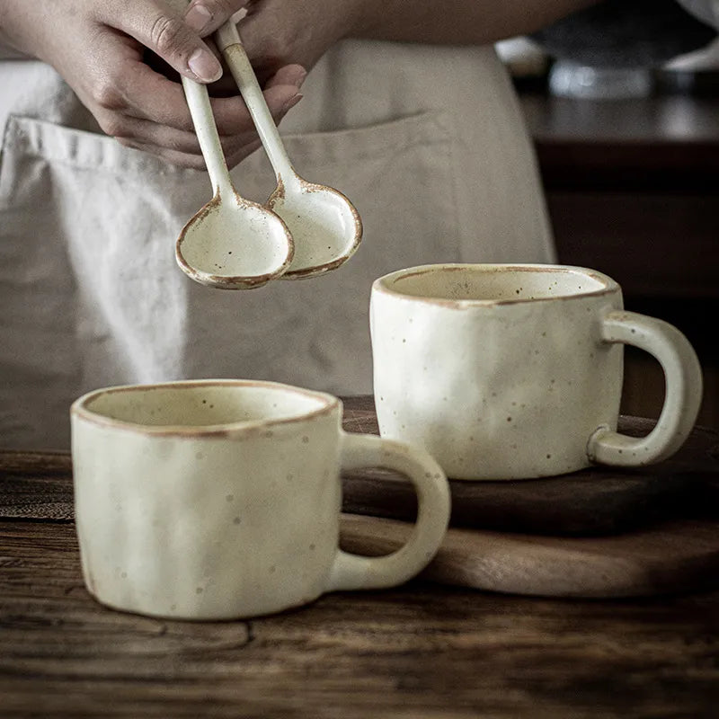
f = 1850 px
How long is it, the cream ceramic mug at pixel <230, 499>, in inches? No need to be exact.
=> 5
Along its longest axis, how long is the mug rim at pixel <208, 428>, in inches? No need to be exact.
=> 4
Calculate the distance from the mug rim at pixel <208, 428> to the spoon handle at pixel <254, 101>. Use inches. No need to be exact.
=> 7
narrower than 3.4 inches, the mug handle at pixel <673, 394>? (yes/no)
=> Yes
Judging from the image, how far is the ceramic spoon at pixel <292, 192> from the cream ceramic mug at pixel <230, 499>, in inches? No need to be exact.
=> 7
